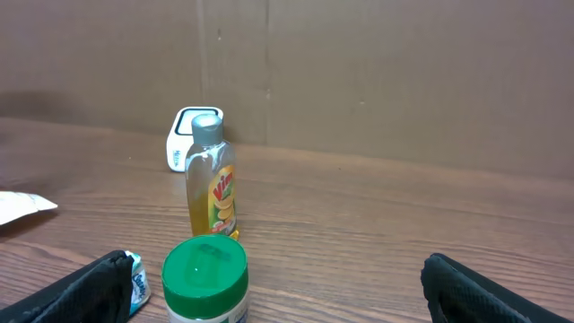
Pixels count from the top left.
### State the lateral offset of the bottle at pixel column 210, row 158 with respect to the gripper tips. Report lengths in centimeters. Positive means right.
-7.8

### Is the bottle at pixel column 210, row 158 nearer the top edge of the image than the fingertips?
yes

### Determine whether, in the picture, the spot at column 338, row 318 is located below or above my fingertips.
below

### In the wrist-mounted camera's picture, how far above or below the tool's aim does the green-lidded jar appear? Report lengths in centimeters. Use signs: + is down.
9.6

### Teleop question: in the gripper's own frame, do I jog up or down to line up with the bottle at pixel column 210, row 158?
down

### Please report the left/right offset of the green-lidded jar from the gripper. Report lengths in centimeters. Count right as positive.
-6.1

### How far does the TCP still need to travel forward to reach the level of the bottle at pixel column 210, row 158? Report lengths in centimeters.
20.0

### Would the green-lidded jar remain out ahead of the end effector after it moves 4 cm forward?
yes

